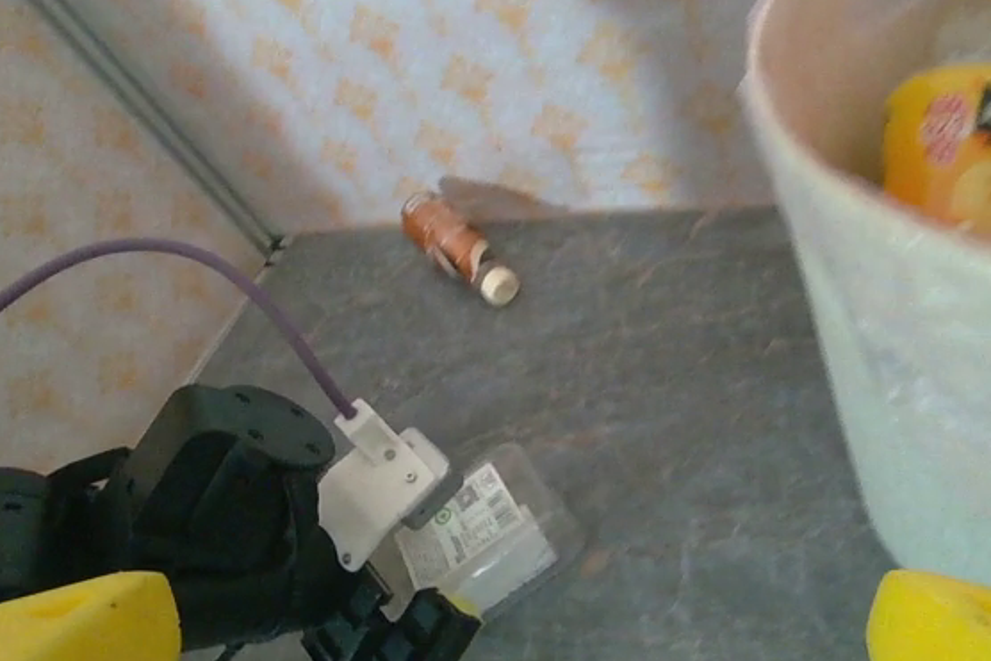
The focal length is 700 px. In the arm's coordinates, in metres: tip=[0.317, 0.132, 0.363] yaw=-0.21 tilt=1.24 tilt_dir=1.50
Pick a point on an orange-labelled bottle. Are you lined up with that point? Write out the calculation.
Orange-labelled bottle: pixel (968, 134)
Where the gripper would land if lowered vertically: below the picture
Gap right in the picture ≈ 0.138 m
Gap up in the picture ≈ 0.194 m
Picture right, in the arm's axes = (cos(yaw), sin(yaw)) = (cos(-0.21), sin(-0.21)) = (0.978, -0.208)
Picture up, in the arm's axes = (-sin(yaw), cos(yaw)) = (0.208, 0.978)
Move = gap right · picture right + gap up · picture up = 0.138 · (0.978, -0.208) + 0.194 · (0.208, 0.978) = (0.175, 0.161) m
Goal = tip + move = (0.317, 0.132) + (0.175, 0.161) = (0.492, 0.293) m
Length of the move = √(0.175² + 0.161²) = 0.238 m
Lined up (within 0.02 m)? 0.238 ≥ 0.02, so no
